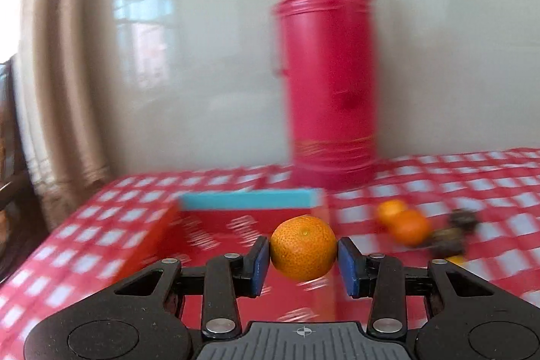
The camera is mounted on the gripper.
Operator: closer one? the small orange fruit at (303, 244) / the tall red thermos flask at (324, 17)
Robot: small orange fruit
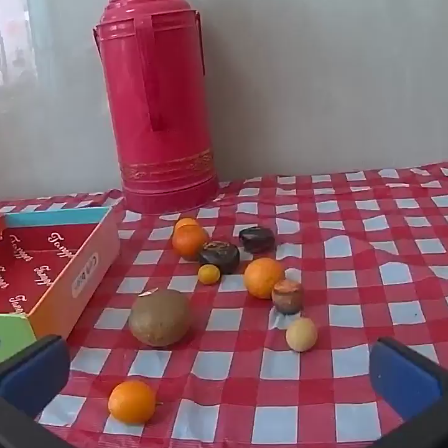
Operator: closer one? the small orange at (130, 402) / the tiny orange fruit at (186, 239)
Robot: small orange
